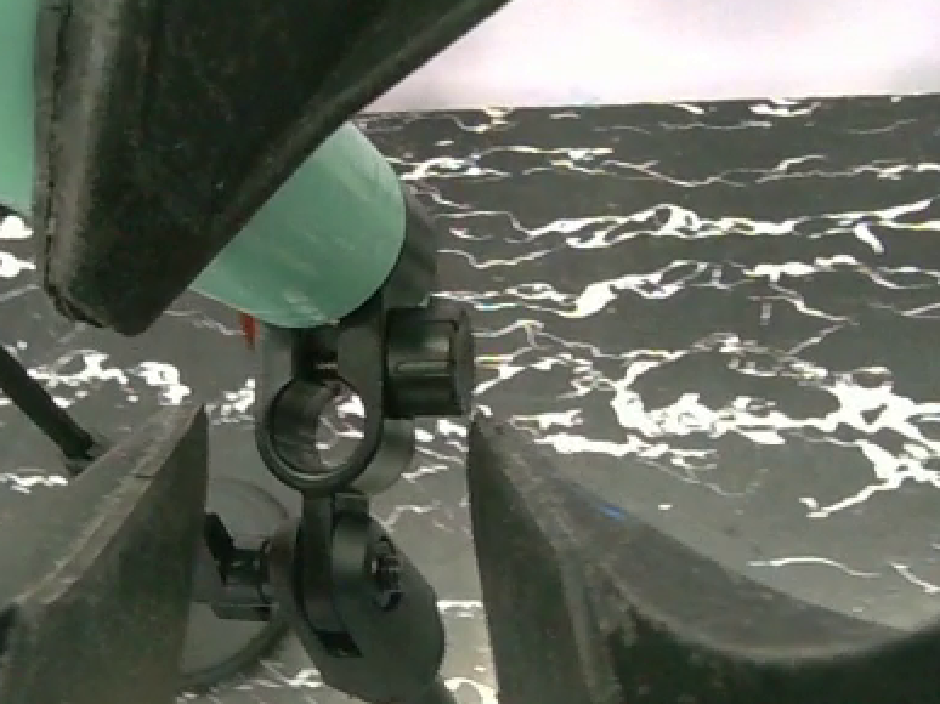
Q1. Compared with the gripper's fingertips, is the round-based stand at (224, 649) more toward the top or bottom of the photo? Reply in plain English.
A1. The round-based stand at (224, 649) is closer to the bottom edge than the gripper's fingertips.

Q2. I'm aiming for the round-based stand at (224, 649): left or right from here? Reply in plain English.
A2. In this image, the round-based stand at (224, 649) sits on the gripper's left.

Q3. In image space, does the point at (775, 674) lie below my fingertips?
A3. Yes.

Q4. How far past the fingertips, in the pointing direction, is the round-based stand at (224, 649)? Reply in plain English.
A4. In the pointing direction, the distance still to close between the jaws and the round-based stand at (224, 649) is 9.1 centimetres.

